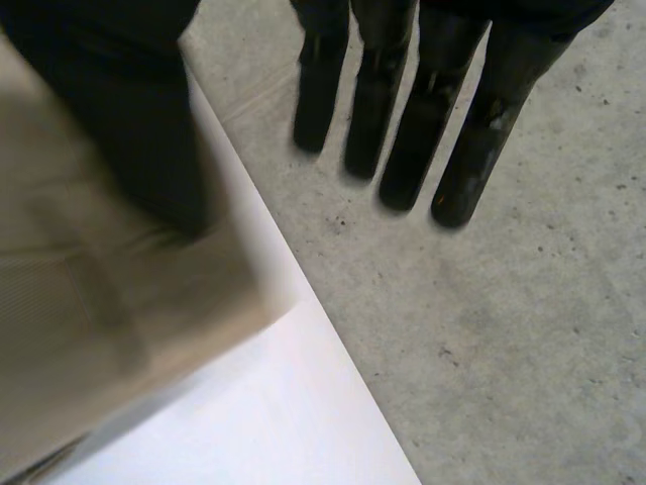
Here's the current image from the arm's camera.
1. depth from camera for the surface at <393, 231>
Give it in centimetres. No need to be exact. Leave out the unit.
50
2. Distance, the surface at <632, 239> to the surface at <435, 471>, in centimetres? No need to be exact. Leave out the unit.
35
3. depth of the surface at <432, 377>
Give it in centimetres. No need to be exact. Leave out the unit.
48
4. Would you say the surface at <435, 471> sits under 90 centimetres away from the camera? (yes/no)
Yes
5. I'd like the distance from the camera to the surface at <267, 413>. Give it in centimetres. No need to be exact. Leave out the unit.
26
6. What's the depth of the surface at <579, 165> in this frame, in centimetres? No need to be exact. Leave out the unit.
45
